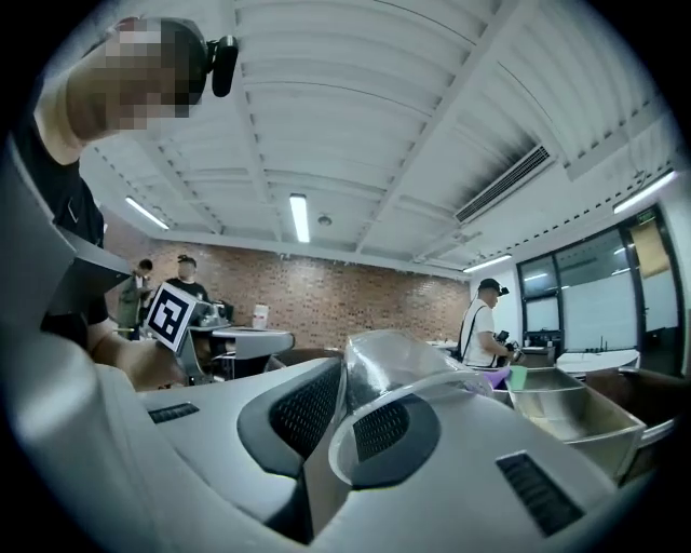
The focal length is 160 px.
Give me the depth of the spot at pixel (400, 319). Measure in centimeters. 461.2
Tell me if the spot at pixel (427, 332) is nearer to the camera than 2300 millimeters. nope
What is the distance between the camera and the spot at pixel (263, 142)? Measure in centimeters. 195.9
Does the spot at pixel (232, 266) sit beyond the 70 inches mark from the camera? yep
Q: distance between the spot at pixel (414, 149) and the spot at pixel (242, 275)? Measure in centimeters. 498.0
